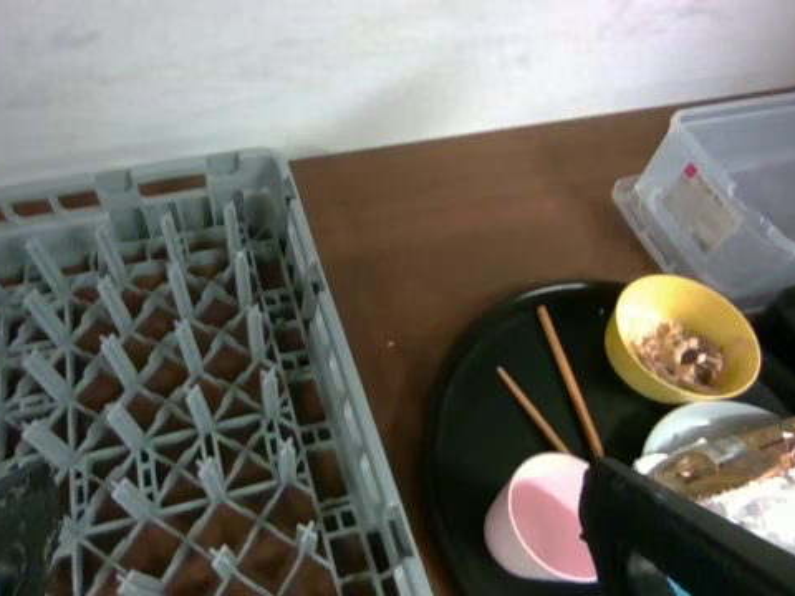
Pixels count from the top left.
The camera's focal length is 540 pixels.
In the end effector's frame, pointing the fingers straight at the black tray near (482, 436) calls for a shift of 0.133 m right and 0.230 m down.
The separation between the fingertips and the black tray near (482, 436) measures 0.389 m.
